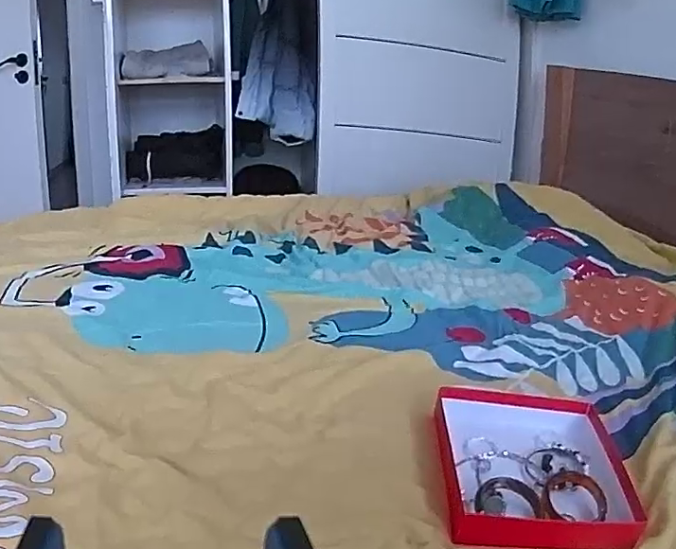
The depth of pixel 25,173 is 1.92 meters.
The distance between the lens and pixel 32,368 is 0.64 meters.
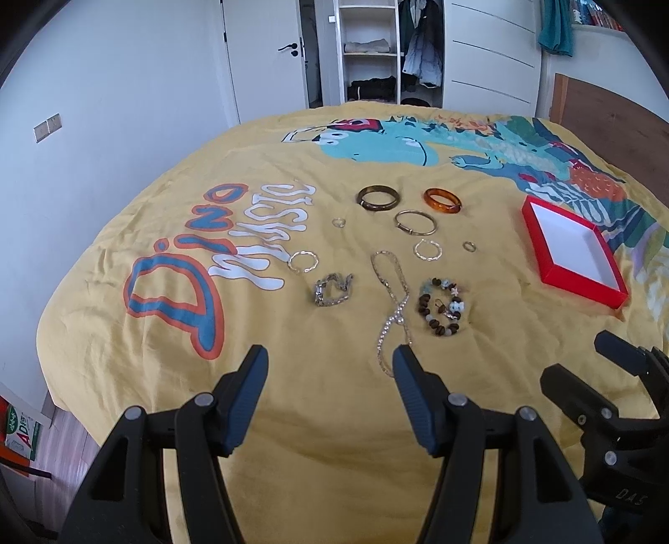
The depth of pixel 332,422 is 0.19 meters.
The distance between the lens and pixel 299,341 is 0.25 meters.
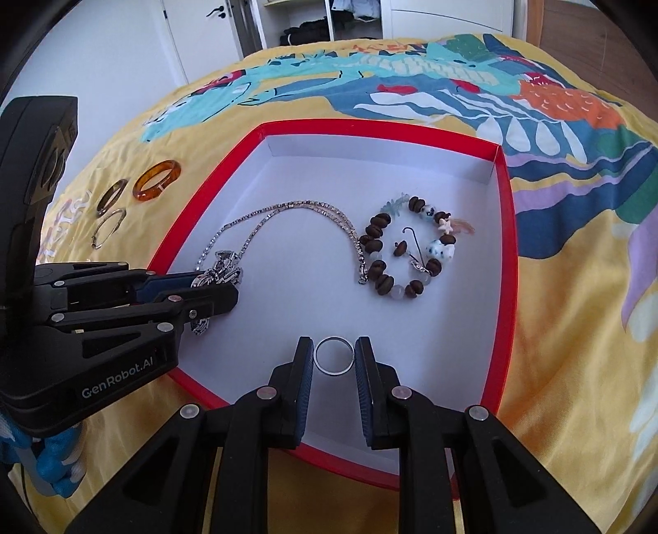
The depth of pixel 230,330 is 0.14 meters.
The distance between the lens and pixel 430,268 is 0.14 meters.
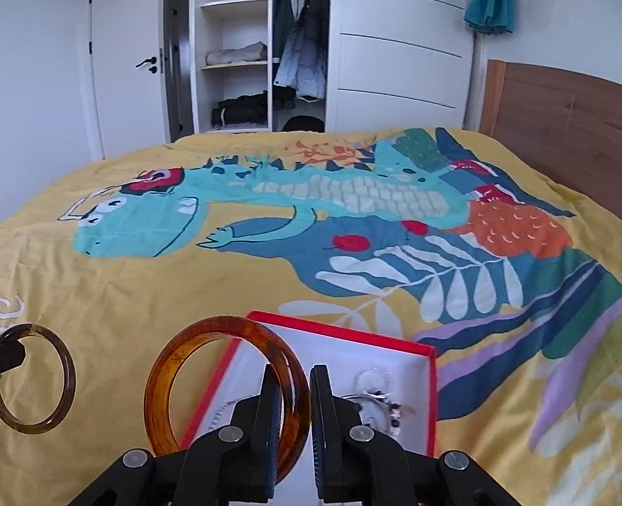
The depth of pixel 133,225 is 0.57 meters.
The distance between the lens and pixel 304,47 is 1.31 meters.
